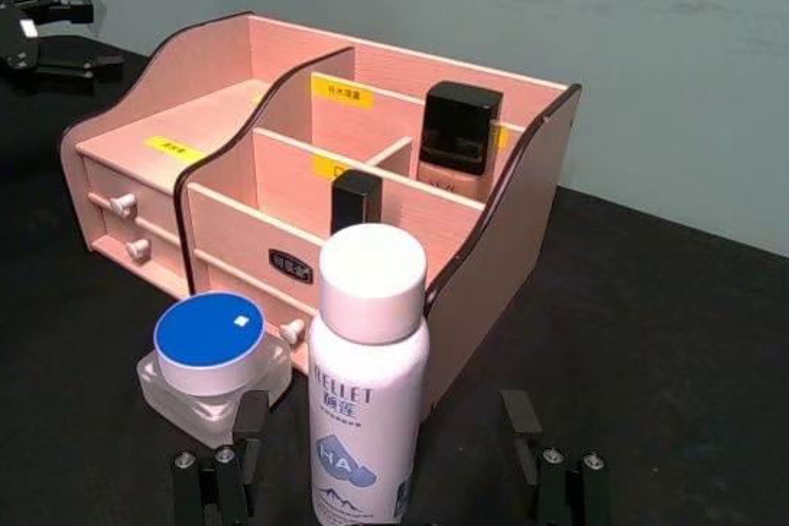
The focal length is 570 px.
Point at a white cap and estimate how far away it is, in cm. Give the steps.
Location: (372, 263)
Edge pixels: (372, 223), (372, 343)
Size in the image = 343 - 223 = 120 px
Physical size ~ 4.0 cm
Distance from the camera = focal length * physical size / size in the image = 570 * 4.0 / 120 = 19.0 cm
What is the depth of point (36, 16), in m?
0.45
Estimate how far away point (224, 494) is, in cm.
12.8
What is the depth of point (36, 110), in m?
0.63
